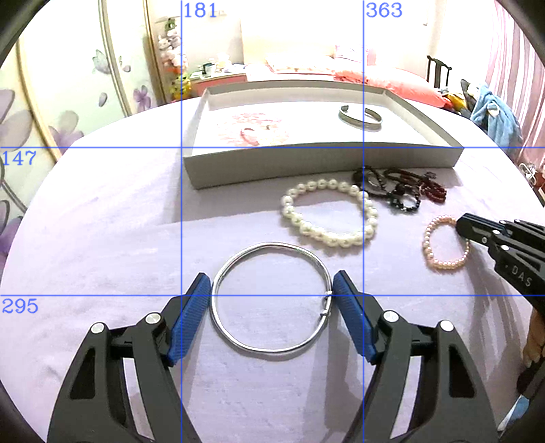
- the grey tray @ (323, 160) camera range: 16.5 centimeters.
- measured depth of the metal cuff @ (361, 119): 25.7 centimeters.
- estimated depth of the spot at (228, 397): 7.9 centimeters.
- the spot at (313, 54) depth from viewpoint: 158.9 centimeters.
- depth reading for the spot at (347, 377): 8.4 centimeters.
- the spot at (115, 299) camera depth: 10.9 centimeters.
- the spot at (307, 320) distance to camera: 10.6 centimeters.
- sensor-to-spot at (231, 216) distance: 15.2 centimeters.
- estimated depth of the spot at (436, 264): 12.0 centimeters.
